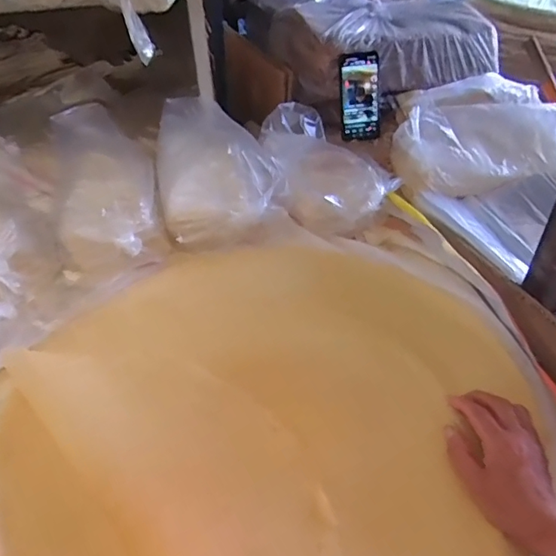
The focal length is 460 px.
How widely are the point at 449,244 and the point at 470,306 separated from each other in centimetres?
8.6

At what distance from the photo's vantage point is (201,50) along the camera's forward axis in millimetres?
795

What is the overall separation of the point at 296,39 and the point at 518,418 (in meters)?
0.88

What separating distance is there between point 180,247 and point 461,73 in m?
0.75

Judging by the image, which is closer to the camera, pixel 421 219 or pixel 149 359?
pixel 149 359

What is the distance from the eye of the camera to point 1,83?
1.42m

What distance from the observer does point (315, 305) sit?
2.053ft

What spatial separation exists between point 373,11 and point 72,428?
1052mm

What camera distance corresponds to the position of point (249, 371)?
546 mm

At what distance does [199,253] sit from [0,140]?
1.491 feet

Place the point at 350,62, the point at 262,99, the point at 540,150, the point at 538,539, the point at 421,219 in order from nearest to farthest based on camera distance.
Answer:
the point at 538,539, the point at 421,219, the point at 540,150, the point at 350,62, the point at 262,99

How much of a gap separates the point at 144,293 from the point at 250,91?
0.62 m

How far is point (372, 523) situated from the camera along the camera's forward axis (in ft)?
1.36

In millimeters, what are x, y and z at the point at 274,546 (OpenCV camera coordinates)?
(-3, 234, 403)

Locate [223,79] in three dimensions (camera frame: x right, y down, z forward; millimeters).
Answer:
(-149, -540, 1255)

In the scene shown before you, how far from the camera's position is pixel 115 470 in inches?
17.81

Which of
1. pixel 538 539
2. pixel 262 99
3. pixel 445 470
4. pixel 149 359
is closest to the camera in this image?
pixel 538 539

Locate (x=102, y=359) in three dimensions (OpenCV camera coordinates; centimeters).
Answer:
(-20.7, 9.6, 54.4)

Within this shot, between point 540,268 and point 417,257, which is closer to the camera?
point 540,268

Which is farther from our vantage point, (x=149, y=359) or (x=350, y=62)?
(x=350, y=62)

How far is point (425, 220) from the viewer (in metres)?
0.66

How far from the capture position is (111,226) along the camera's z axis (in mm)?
638

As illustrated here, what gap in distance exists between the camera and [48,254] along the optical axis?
0.70m
